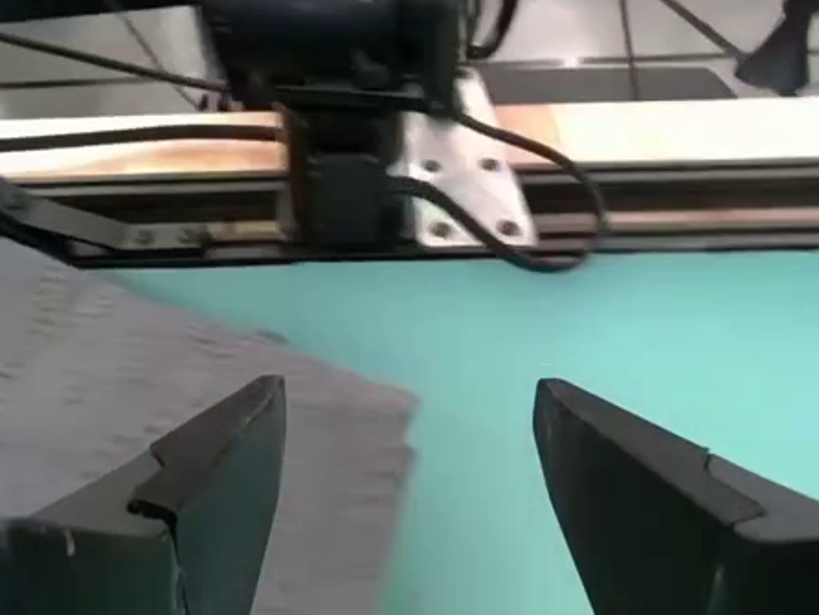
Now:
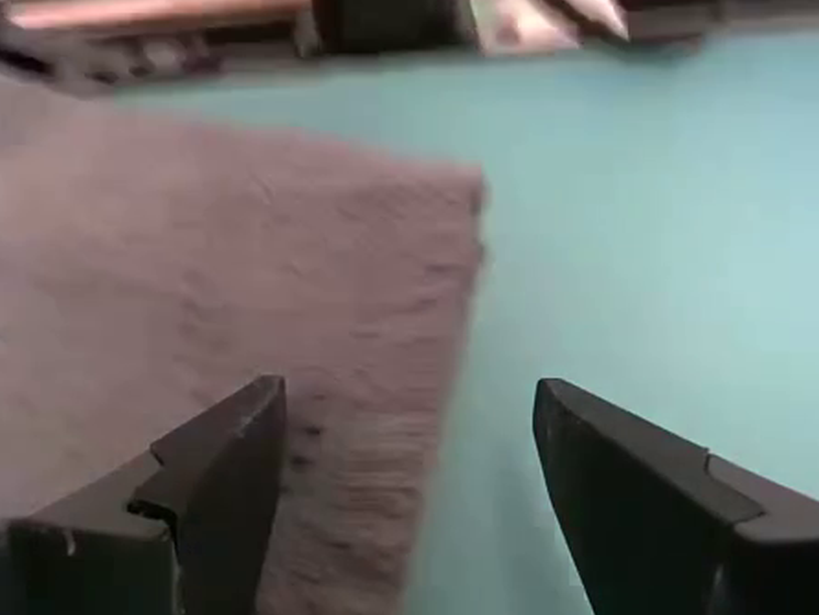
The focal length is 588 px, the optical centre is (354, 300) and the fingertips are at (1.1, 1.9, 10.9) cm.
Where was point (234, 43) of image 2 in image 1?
[220, 234]
